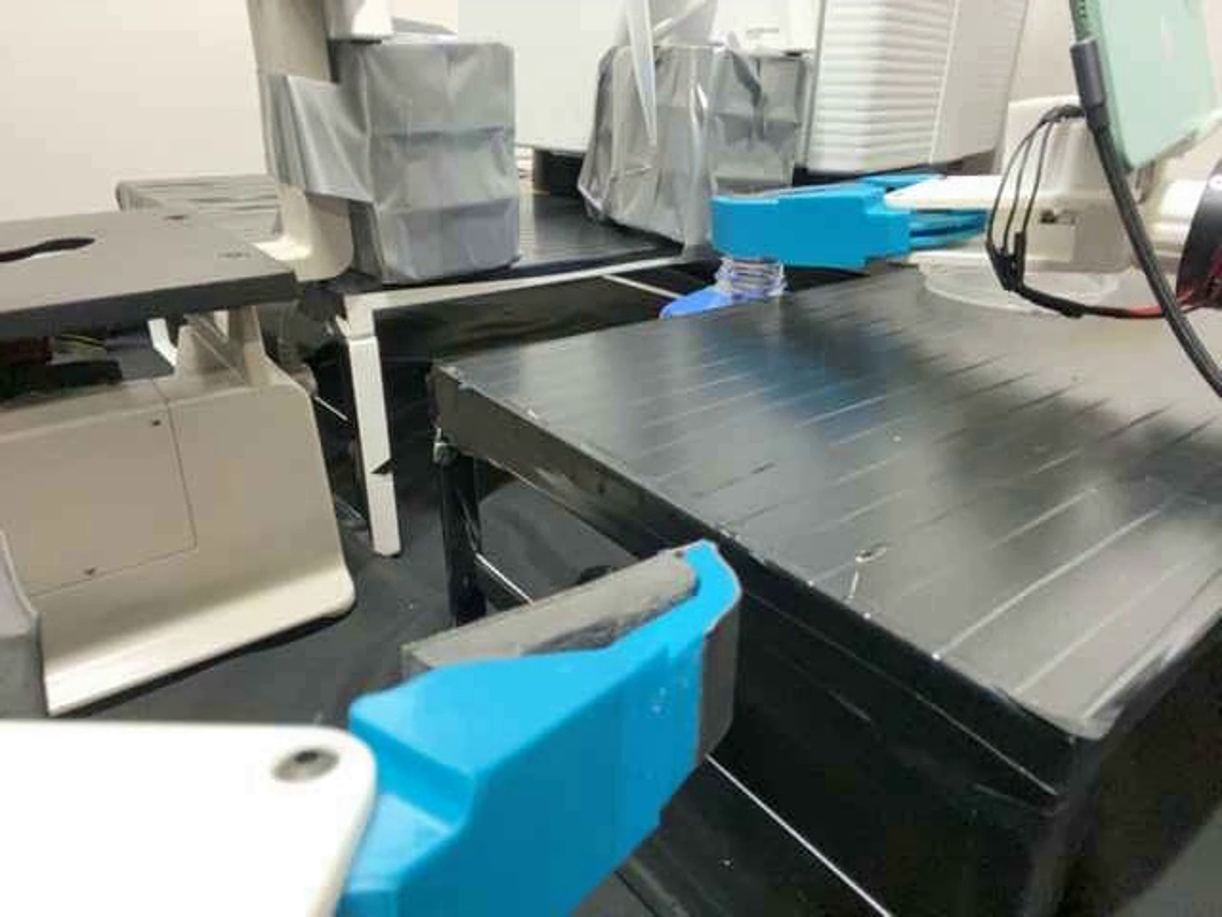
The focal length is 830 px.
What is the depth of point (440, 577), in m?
0.46
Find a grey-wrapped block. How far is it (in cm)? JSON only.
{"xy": [732, 106], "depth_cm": 48.8}
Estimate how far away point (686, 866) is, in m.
0.30
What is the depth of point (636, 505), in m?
0.24
